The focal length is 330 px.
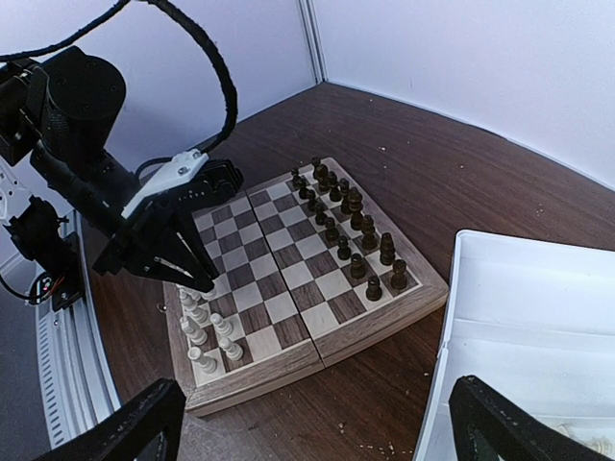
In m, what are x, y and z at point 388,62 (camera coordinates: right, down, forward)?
(0.172, -0.371, 0.656)

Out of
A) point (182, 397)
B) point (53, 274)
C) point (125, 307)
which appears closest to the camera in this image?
point (182, 397)

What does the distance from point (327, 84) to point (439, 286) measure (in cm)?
68.4

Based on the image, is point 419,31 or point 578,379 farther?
point 419,31

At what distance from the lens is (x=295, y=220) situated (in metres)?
0.411

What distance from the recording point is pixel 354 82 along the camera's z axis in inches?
30.73

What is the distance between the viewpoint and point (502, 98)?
1.600 ft

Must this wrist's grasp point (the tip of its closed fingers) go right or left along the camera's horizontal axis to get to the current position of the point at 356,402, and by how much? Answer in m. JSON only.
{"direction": "right", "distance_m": 0.039}

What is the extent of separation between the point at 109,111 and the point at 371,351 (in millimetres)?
297

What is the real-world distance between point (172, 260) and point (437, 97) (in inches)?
23.44

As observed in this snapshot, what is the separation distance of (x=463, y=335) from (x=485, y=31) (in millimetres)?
495

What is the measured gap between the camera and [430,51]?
1.808 ft

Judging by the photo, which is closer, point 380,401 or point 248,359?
point 380,401

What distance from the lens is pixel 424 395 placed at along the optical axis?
10.01 inches

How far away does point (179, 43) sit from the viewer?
599 mm

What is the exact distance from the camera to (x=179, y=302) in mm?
351

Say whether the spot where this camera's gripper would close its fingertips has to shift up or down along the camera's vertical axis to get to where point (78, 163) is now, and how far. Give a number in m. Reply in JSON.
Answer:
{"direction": "up", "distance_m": 0.101}

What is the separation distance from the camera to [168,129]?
685 millimetres

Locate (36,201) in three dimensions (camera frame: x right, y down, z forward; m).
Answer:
(-0.425, -0.041, 0.375)

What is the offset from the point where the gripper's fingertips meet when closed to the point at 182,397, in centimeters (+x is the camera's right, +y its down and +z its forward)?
(-4.6, 0.3, 0.3)

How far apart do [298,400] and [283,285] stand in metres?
0.121

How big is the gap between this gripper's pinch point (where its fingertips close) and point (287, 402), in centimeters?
21.3

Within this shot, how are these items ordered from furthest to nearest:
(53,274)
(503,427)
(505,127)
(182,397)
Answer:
(505,127), (53,274), (182,397), (503,427)

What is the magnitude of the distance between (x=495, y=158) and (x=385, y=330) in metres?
0.357

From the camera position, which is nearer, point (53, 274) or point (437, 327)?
point (437, 327)

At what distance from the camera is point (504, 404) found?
0.221 ft

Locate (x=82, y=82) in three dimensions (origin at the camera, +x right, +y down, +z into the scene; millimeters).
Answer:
(-149, -94, 160)
